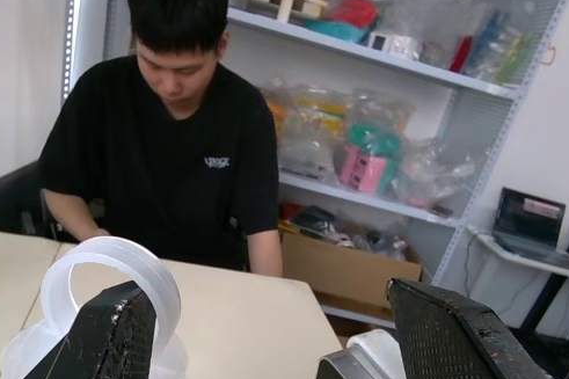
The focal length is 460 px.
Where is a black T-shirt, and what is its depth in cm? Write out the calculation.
Pixel: (176, 181)
Opposite edges: (65, 101), (276, 201)
Apparent span = √((276 - 65)² + (201 - 101)²) = 233 px
Physical span ≈ 48.6 cm
Depth = focal length · physical span / apparent span = 460 · 48.6 / 233 = 95.9 cm
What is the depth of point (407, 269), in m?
1.746
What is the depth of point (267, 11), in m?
1.449
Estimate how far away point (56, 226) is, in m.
1.035
